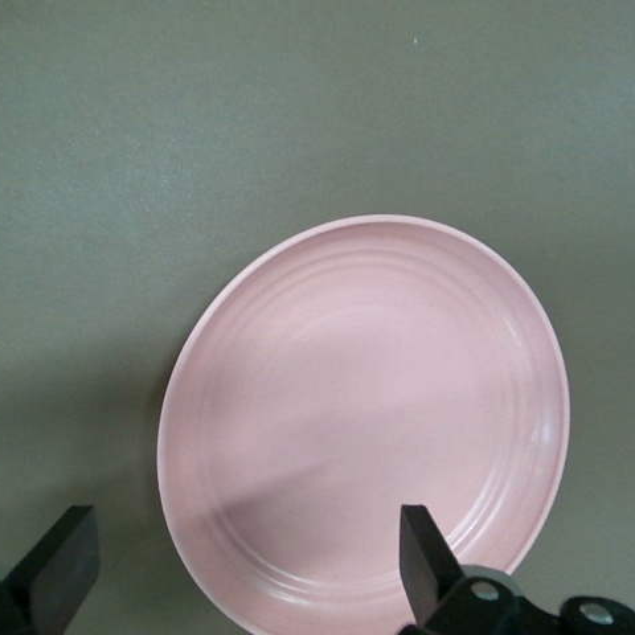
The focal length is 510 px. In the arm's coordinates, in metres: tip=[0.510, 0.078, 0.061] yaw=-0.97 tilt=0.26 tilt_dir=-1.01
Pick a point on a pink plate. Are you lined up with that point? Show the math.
Pink plate: pixel (373, 371)
Spot straight below the gripper: (222, 454)
Gap right in the image ≈ 0.075 m
Gap up in the image ≈ 0.031 m
Image right, in the arm's axes = (cos(yaw), sin(yaw)) = (cos(-0.97), sin(-0.97)) = (0.565, -0.825)
Image up, in the arm's axes = (-sin(yaw), cos(yaw)) = (0.825, 0.565)
Move = gap right · image right + gap up · image up = 0.075 · (0.565, -0.825) + 0.031 · (0.825, 0.565) = (0.068, -0.044) m
New position = tip + move = (0.510, 0.078) + (0.068, -0.044) = (0.578, 0.034) m
Distance to move = √(0.068² + (-0.044)²) = 0.081 m
Lined up (within 0.02 m)? 0.081 ≥ 0.02, so no
